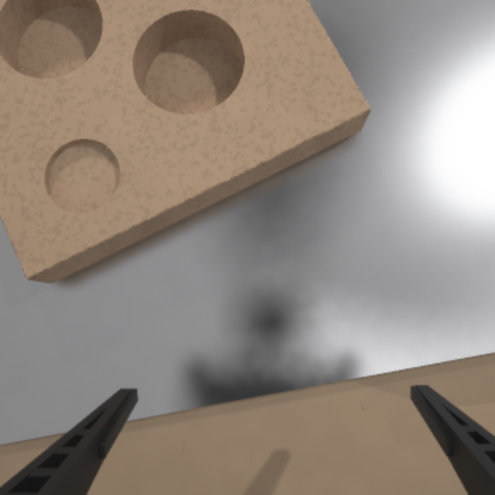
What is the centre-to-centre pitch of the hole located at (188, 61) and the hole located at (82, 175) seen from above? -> 63 millimeters
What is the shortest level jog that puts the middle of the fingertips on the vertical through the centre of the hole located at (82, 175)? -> 109 millimeters
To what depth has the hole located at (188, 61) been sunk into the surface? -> 20 millimeters
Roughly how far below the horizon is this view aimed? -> 81 degrees
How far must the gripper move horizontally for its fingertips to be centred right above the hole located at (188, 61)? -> 131 millimeters
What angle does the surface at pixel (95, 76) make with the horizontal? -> 0 degrees
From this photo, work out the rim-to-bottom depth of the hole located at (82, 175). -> 4 millimeters
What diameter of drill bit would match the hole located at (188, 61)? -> 46 millimeters
